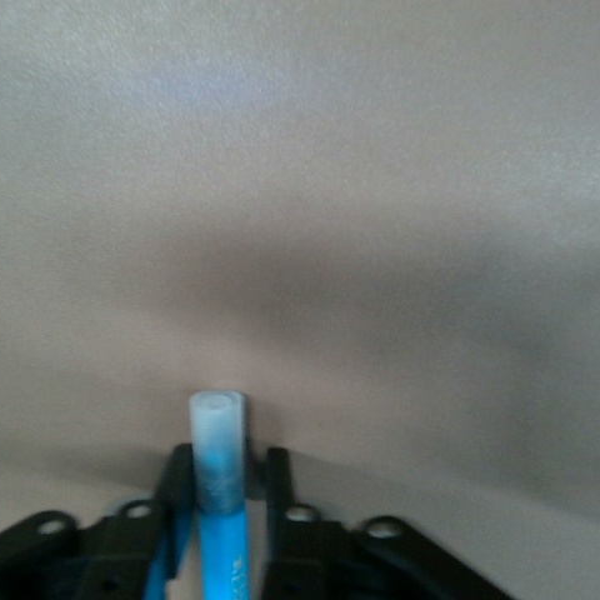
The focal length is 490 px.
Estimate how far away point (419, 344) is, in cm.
14.3
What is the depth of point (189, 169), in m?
0.132
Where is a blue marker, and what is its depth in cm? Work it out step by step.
Position in the image: (215, 409)
Edge pixels: (197, 495), (243, 494)
Span in the image = sqrt((243 - 197)^2 + (495 - 494)^2) = 46 px
Actual span ≈ 1.4 cm
Distance = focal length * actual span / span in the image = 490 * 1.4 / 46 = 14.9 cm
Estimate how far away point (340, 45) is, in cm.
12.2
